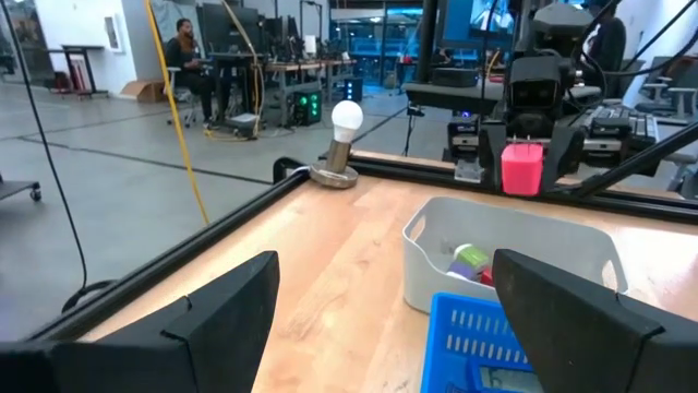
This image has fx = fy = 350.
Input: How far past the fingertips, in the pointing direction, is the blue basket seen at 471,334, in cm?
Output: 14.9 centimetres more.
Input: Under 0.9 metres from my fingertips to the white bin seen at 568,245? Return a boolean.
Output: true
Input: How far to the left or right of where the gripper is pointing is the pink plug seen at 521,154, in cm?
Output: My estimate is 15.3 centimetres to the right.
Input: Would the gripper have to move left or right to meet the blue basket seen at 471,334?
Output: Right, as far as I can tell.
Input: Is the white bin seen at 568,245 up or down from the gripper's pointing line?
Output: Go down.
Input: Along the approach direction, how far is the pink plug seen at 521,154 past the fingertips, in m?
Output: 0.239 metres along the approach axis.
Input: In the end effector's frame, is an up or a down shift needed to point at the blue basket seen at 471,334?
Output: Go down.
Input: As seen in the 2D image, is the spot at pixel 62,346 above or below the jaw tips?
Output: In the 2D image, the spot at pixel 62,346 is below the jaw tips.
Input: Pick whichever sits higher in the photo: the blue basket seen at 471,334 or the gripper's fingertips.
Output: The gripper's fingertips are higher in the photo.
